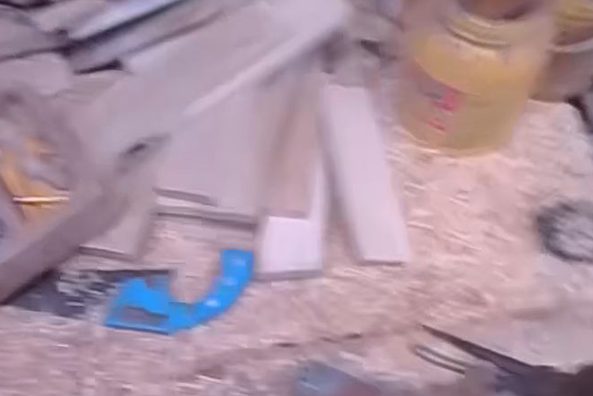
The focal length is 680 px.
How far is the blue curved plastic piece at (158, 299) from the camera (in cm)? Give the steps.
Edge pixels: (104, 321), (253, 274)
Physical size ≈ 17.8 cm
Size in pixels = √((253 − 104)² + (321 − 274)²) = 156 px
Depth = focal length × physical size ÷ size in pixels = 680 × 17.8 ÷ 156 = 77.6 cm
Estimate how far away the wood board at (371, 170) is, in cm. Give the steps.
Edge pixels: (338, 83), (383, 263)
Physical size ≈ 21.9 cm
Size in pixels = √((383 − 338)² + (263 − 83)²) = 186 px
Depth = focal length × physical size ÷ size in pixels = 680 × 21.9 ÷ 186 = 80.1 cm
